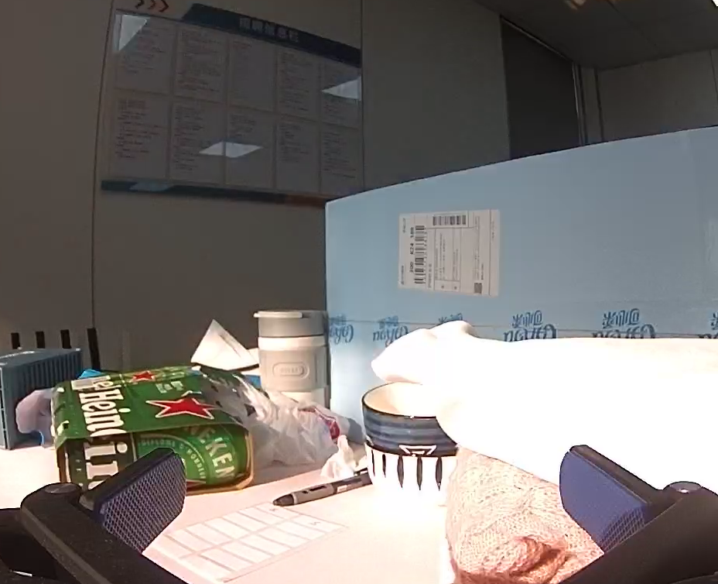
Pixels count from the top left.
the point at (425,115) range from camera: 2.76 m.
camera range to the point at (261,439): 0.50 m.
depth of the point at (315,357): 0.63 m.
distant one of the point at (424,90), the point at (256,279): The point at (424,90).
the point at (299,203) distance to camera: 2.26 m.
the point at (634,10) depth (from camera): 2.98 m.
